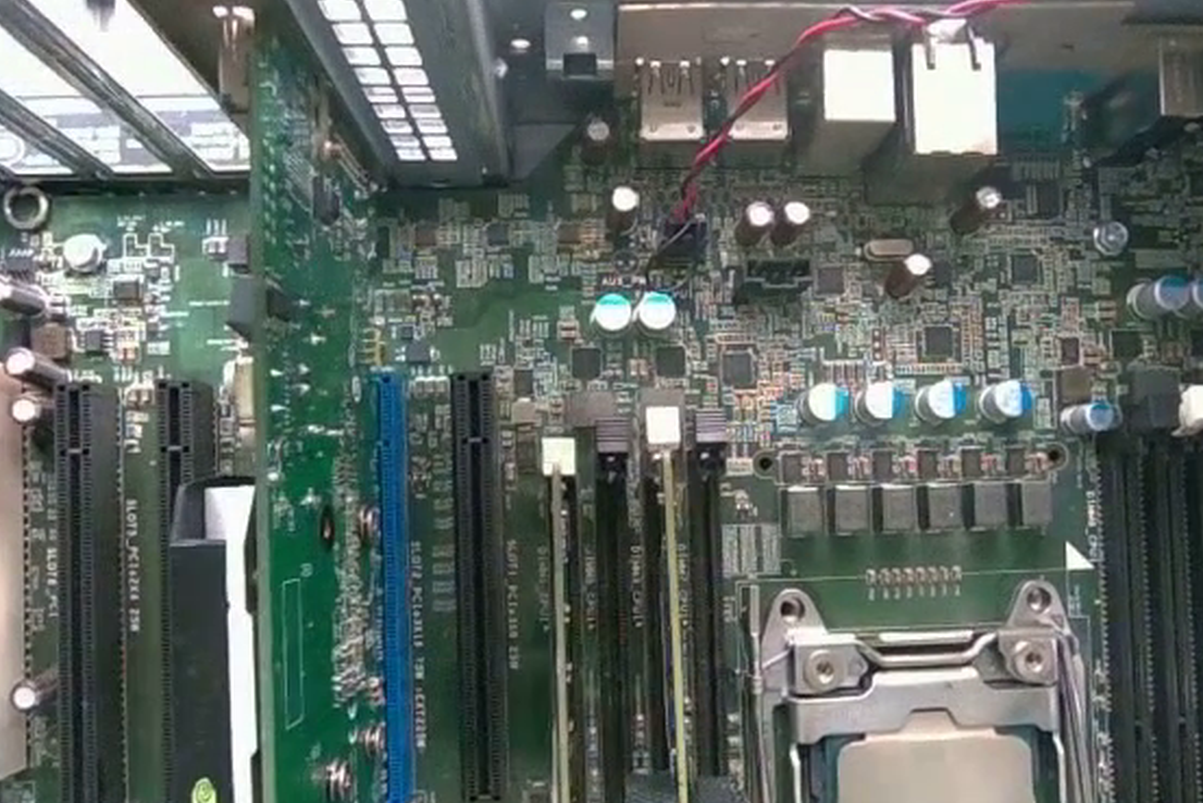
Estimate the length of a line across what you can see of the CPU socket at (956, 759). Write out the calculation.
True span: about 7.4 cm
Endpoints: (757, 767), (1092, 755)
Apparent span = sqrt((1092 - 757)^2 + (767 - 755)^2) = 335 px
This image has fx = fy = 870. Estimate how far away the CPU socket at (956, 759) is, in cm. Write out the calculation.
Depth = focal length * true span / apparent span = 870 * 7.4 / 335 = 19.2 cm
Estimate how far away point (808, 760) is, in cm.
18.6
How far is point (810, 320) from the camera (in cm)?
19.3
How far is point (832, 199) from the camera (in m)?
0.19
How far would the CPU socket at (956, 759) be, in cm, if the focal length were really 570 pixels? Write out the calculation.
Depth = focal length * true span / apparent span = 570 * 7.4 / 335 = 12.6 cm
